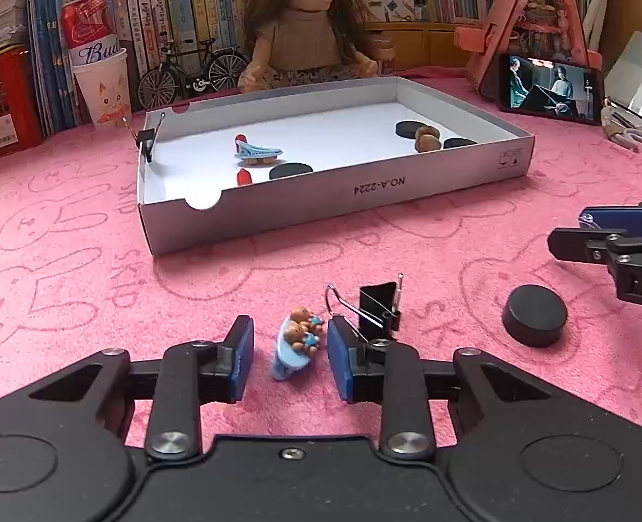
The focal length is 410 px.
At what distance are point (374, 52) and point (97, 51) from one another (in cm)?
38.0

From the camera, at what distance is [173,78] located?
50.6cm

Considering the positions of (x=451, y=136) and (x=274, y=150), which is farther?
(x=451, y=136)

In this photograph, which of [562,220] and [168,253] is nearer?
[168,253]

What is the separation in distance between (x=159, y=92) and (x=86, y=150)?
0.165m

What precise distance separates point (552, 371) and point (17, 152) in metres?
0.633

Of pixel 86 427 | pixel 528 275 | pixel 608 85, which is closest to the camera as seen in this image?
pixel 86 427

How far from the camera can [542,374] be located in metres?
0.157

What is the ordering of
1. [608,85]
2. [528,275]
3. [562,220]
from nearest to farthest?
[528,275]
[562,220]
[608,85]

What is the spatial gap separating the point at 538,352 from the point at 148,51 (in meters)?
0.595

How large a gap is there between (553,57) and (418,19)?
0.244 m

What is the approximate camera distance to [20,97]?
40.4cm

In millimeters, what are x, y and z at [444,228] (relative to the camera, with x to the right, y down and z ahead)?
(79, -20, 249)

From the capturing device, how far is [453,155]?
10.41 inches

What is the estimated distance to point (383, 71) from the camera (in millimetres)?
549

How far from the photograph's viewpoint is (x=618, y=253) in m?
0.155

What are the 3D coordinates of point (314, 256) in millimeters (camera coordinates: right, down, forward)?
(-4, -3, 228)

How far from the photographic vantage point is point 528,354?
0.166m

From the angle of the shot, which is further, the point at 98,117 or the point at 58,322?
the point at 98,117

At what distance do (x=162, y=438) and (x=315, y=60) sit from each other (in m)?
0.518

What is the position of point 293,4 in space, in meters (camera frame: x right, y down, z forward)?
(-0.030, -0.323, 0.436)

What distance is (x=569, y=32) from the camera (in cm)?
41.4

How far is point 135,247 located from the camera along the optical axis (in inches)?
9.36
